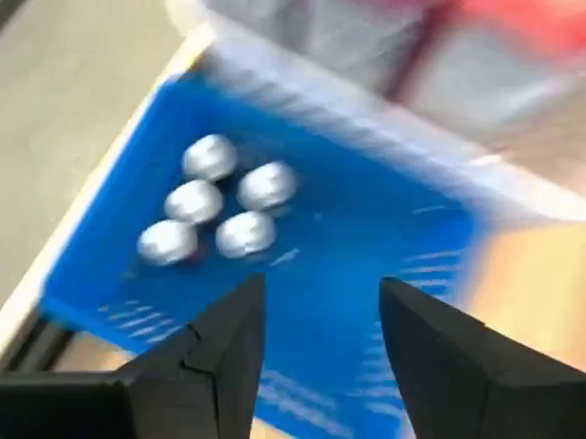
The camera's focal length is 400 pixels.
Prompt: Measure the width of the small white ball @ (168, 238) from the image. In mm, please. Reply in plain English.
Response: The breadth of the small white ball @ (168, 238) is about 26 mm.

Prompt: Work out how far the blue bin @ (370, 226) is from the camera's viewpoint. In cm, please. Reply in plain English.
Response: From where the picture was taken, the blue bin @ (370, 226) is about 21.1 cm away.

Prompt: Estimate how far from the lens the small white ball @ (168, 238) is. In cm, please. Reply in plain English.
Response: The small white ball @ (168, 238) lies at roughly 17.1 cm from the camera.

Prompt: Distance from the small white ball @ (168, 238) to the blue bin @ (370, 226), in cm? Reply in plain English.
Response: Going straight from the blue bin @ (370, 226) to the small white ball @ (168, 238) covers 10.4 cm.

